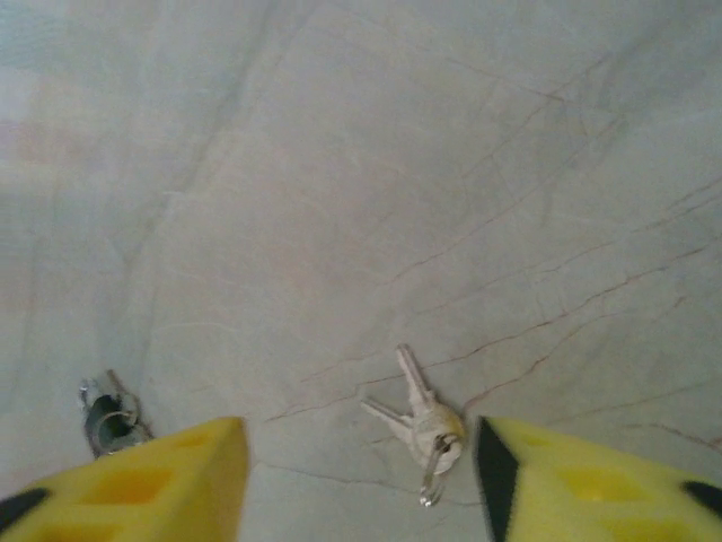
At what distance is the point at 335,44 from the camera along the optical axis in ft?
0.450

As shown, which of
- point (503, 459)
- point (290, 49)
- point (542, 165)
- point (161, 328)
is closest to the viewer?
point (503, 459)

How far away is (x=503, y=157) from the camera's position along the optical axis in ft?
0.347

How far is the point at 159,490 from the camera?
0.066 meters

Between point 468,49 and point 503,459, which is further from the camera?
point 468,49

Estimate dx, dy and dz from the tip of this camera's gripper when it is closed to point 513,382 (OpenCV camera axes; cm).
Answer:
(3.7, -0.9, 1.4)

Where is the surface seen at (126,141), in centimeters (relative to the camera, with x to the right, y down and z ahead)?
(-11.7, -6.7, 22.6)

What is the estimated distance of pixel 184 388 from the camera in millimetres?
200

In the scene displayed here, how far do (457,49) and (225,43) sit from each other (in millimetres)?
103

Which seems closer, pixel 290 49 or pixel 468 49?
pixel 468 49

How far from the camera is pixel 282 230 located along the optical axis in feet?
0.509

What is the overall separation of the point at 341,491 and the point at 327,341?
0.159 ft

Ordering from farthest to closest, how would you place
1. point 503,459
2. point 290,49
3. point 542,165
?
point 290,49 → point 542,165 → point 503,459

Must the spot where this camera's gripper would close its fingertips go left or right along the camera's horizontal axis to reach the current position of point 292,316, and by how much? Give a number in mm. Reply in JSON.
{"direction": "left", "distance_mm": 23}

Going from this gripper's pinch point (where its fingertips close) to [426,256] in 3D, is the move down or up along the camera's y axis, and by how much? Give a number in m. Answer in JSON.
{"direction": "up", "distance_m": 0.039}

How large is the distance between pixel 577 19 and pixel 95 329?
274 millimetres

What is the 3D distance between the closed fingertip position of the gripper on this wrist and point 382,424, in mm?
40

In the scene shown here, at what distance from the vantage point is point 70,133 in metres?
0.273

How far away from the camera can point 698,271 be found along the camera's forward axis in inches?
3.28

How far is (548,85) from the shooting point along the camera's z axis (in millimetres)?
99

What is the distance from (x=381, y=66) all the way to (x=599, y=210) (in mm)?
72

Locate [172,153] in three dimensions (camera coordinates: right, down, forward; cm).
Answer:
(-8.3, -5.4, 19.9)

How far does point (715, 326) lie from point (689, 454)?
2.5cm

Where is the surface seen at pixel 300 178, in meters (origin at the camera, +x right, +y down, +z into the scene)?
(-0.018, -0.031, 0.149)

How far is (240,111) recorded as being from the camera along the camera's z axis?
167 mm

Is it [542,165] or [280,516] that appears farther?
[280,516]

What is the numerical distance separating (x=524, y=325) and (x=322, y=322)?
0.065 meters
